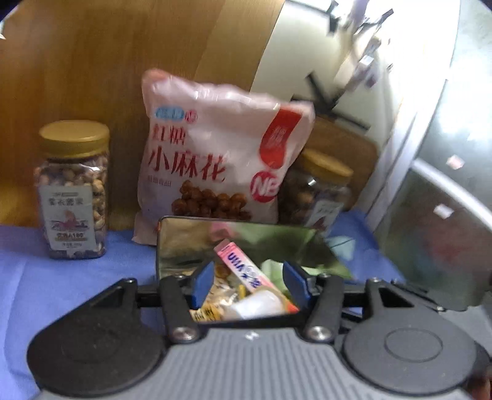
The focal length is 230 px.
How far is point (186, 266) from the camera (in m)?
0.276
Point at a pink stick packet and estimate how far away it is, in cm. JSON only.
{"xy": [243, 268], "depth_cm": 24.3}
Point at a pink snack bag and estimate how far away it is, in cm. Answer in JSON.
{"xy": [221, 154], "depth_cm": 27.1}
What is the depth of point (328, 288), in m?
0.092
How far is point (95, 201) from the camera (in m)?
0.214
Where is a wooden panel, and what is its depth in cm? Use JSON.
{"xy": [129, 77], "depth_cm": 22.5}
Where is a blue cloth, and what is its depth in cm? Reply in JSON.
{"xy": [61, 277], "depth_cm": 19.3}
